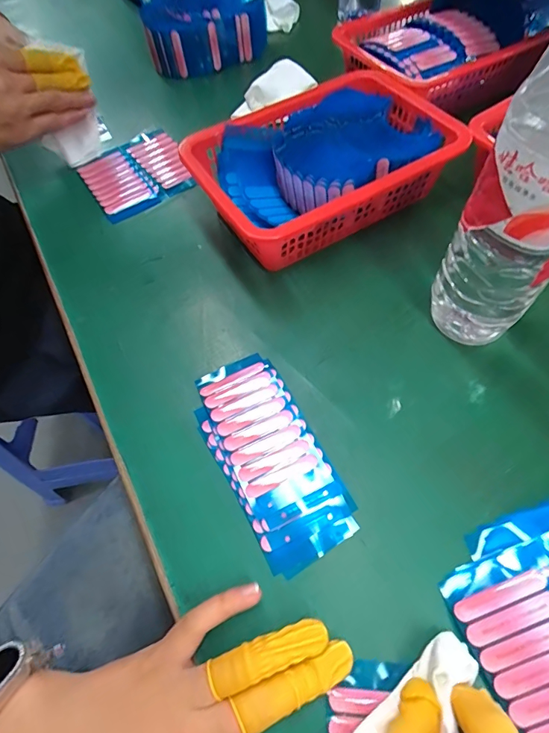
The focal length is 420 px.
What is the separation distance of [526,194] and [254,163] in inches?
10.00

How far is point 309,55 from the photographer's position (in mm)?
1223

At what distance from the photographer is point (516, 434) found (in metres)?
0.287

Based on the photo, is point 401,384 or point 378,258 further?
point 378,258

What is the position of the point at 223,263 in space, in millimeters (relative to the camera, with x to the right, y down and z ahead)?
(-48, -96, 387)

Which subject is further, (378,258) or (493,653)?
(378,258)

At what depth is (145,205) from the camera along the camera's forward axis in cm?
42.8

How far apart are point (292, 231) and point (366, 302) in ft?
0.282

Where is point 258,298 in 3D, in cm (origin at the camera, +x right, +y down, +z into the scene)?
(-1.4, -5.9, 36.0)

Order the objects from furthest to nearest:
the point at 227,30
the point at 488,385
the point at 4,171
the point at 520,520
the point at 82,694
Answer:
the point at 227,30 > the point at 4,171 > the point at 488,385 > the point at 520,520 > the point at 82,694

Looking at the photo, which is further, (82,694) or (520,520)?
(520,520)

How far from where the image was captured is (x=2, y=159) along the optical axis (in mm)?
411

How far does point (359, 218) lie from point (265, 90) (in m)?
0.258

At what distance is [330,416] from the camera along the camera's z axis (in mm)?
299

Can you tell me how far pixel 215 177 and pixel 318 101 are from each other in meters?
0.129

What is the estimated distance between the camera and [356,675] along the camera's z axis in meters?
0.226

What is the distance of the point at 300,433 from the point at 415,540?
0.319 feet

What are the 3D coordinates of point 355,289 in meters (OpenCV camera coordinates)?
(0.069, -0.065, 0.353)

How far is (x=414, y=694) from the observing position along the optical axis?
0.197 m

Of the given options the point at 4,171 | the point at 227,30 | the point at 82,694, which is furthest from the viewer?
the point at 227,30

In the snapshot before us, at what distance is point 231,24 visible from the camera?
0.536 metres

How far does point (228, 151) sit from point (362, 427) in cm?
28.2

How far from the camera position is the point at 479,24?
471 mm
